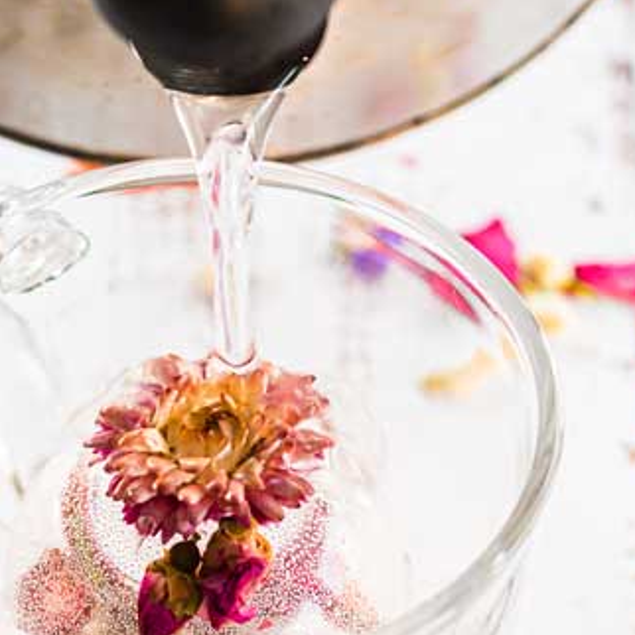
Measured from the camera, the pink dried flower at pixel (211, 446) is 47.9cm away.
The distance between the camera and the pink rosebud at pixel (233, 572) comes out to 46.9cm.
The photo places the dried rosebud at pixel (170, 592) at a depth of 47.0cm.
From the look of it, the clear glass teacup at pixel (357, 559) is 49.5cm from the camera.
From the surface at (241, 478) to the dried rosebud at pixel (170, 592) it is 1.9cm.
